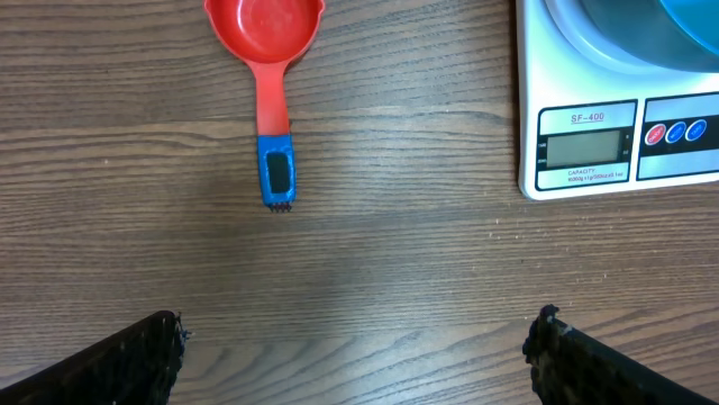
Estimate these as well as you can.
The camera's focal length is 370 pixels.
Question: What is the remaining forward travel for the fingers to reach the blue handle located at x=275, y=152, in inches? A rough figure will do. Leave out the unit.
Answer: 6

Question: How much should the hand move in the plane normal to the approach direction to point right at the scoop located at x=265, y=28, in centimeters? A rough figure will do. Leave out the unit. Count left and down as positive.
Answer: [6, -7]

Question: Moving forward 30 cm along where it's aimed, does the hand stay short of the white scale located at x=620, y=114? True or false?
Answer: False

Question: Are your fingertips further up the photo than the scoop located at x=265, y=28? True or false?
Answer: False

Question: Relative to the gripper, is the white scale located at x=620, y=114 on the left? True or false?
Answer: False

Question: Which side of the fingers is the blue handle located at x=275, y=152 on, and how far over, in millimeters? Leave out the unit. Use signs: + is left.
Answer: 53

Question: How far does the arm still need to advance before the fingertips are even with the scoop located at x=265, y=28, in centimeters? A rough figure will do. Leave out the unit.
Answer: 18

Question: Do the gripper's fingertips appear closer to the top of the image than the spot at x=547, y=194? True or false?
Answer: False

